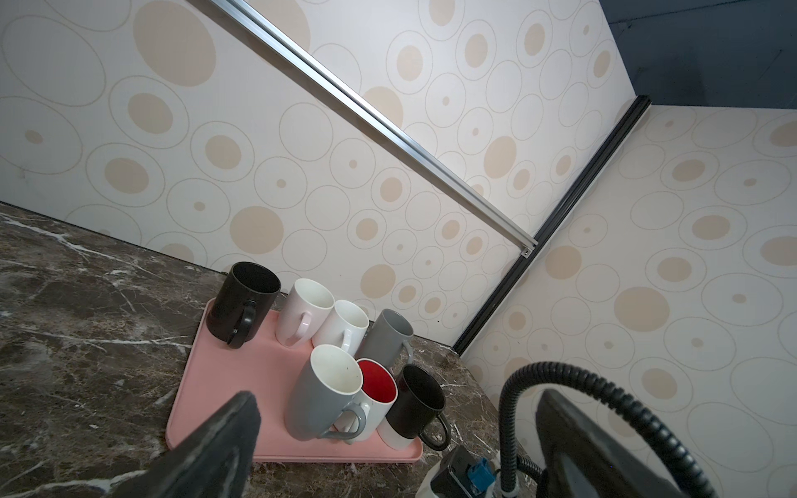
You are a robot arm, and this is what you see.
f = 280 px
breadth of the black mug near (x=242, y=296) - 0.076 meters
